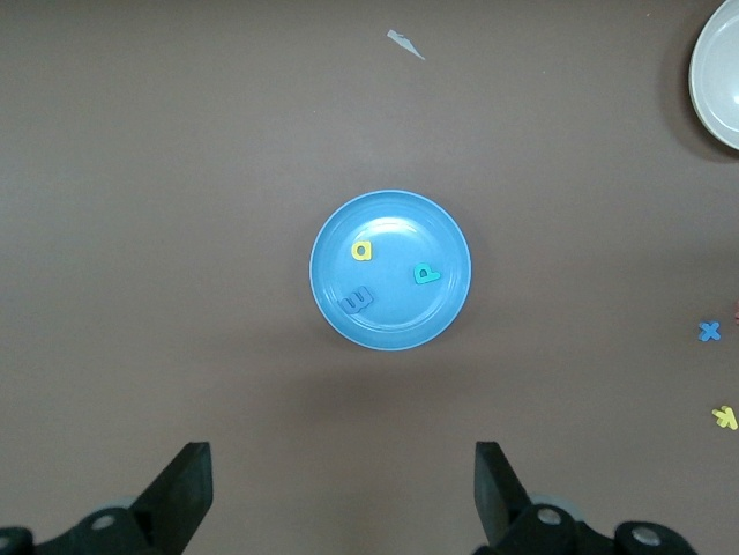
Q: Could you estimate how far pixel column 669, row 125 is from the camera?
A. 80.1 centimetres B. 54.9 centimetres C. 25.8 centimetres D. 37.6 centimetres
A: B
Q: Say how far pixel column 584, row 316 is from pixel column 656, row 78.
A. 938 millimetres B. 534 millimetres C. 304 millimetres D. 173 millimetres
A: C
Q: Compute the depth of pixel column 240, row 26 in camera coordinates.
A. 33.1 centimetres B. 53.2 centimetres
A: B
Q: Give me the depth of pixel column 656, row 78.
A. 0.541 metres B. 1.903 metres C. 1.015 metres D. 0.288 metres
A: A
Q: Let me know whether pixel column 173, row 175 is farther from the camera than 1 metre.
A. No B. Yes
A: A
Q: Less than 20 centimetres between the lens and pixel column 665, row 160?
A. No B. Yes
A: A
